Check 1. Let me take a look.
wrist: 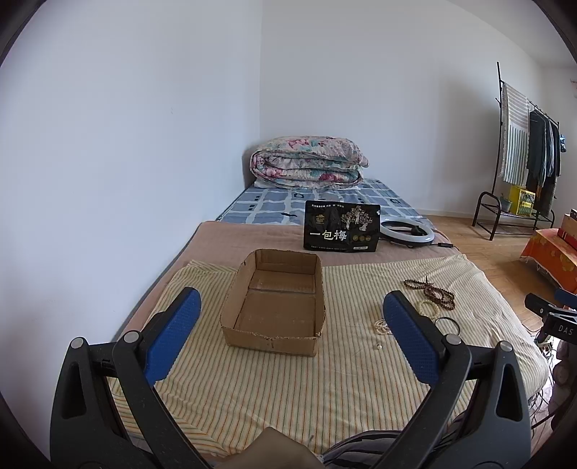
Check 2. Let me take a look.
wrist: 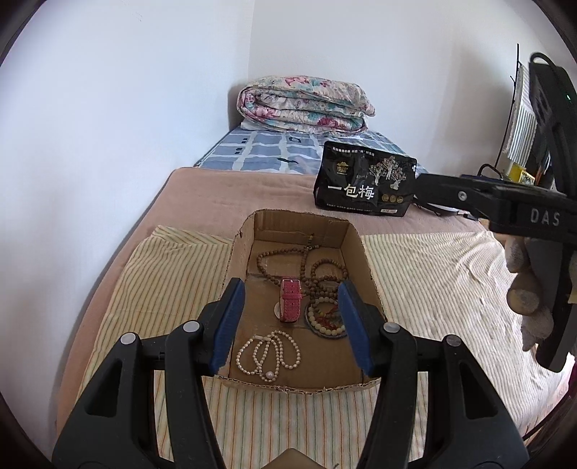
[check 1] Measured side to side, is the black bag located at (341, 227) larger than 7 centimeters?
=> Yes
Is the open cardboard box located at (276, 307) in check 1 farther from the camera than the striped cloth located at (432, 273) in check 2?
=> Yes
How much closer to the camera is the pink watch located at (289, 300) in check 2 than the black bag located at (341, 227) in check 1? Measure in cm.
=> 42.3 centimeters
